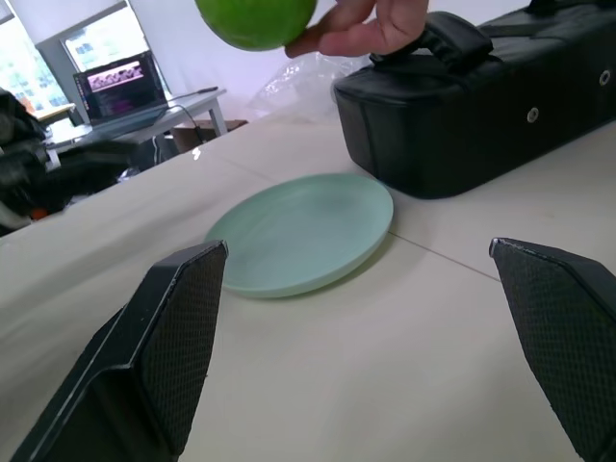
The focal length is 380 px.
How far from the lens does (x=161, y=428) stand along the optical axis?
0.06 metres

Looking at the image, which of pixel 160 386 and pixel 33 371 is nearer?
pixel 160 386

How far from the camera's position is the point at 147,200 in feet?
2.01

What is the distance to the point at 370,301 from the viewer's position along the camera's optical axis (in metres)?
0.28

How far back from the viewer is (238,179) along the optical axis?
1.854ft

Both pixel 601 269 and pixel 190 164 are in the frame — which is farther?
pixel 190 164

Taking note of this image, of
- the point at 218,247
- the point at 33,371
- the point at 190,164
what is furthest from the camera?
the point at 190,164

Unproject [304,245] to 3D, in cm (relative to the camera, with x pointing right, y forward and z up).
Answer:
(0.2, 35.7, -1.4)

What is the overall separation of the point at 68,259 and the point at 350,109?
0.41 m

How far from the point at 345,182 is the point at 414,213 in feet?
0.29

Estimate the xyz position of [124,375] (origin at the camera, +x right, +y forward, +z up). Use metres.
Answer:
(-0.027, 0.057, -0.022)

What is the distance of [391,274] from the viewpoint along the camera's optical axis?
0.969ft

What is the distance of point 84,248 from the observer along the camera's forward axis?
517mm

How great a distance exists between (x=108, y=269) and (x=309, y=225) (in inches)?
9.86

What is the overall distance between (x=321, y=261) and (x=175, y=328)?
26.1 centimetres

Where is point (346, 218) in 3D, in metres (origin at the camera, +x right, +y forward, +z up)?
(0.043, 0.373, 0.011)

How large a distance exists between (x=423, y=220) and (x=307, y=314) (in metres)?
0.14

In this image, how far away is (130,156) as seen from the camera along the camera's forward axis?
30.5 cm

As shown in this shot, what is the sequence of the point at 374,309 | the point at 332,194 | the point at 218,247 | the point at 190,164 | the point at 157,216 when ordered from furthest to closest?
the point at 190,164
the point at 157,216
the point at 332,194
the point at 374,309
the point at 218,247

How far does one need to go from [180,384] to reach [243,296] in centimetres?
25.7

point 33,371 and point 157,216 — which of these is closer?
point 33,371

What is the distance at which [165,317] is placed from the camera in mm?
65

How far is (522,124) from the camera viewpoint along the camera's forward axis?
1.140ft
